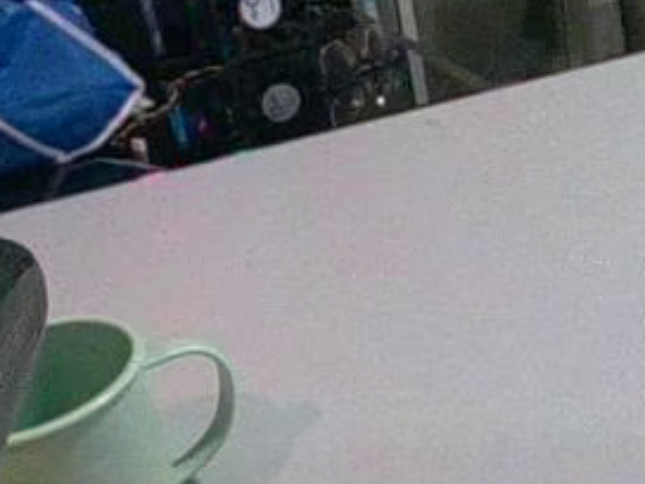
Where along the depth axis is the point at <480, 257>, counting from the camera? Give it in centimeters. Leave out the unit. 51.3
camera distance: the point at <88, 345> less than the point at <115, 62>? Yes or no? yes
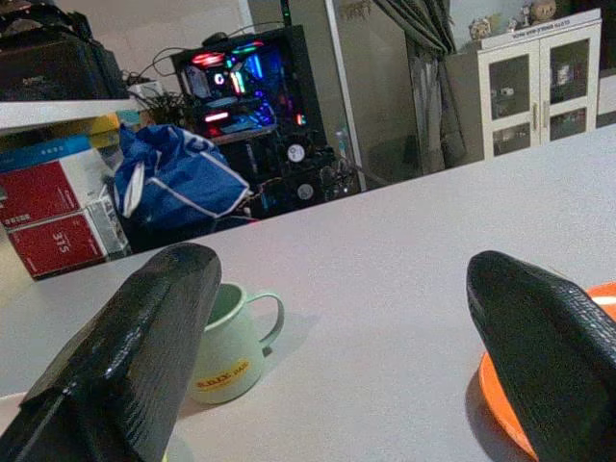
Where along the depth axis is the point at <96, 101>, counting from the camera? Give it in centimeters. Leave out the unit. 84.1
camera distance: the point at <457, 408> less than the point at <82, 235>? Yes or no? yes
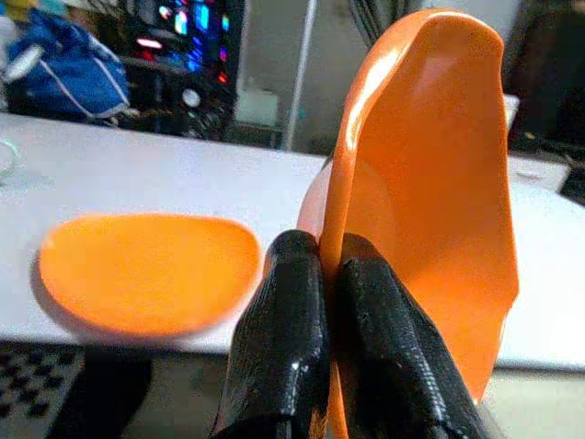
Where along the depth axis is the point at <382, 68>, counting from the camera? Give it in centimeters. Leave out the unit. 9.0
camera distance: the point at <57, 262> less than the point at <389, 273>? Yes or no? no
